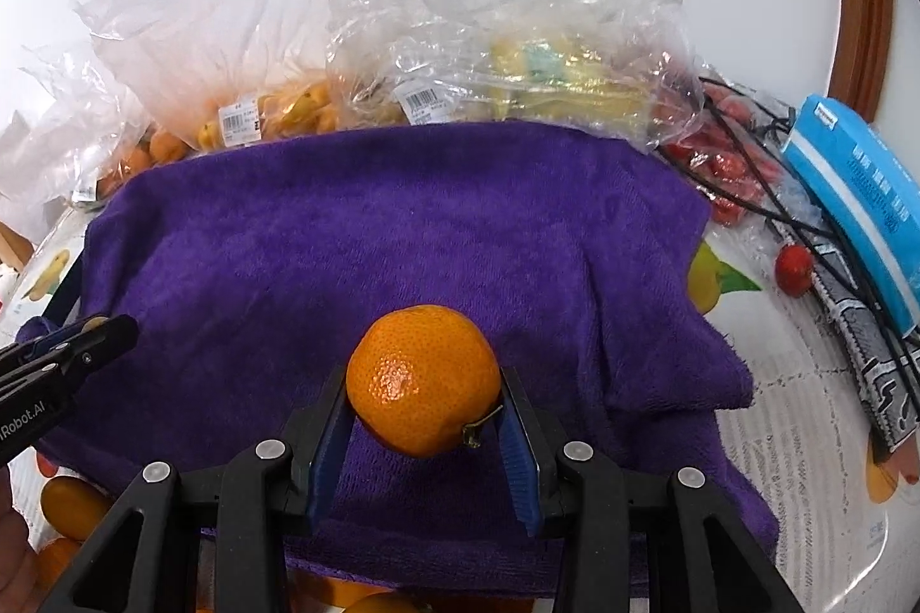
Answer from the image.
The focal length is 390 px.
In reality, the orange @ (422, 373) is 1.4 inches wide.
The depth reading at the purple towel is 7.8 inches.
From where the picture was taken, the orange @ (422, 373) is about 3.5 inches away.
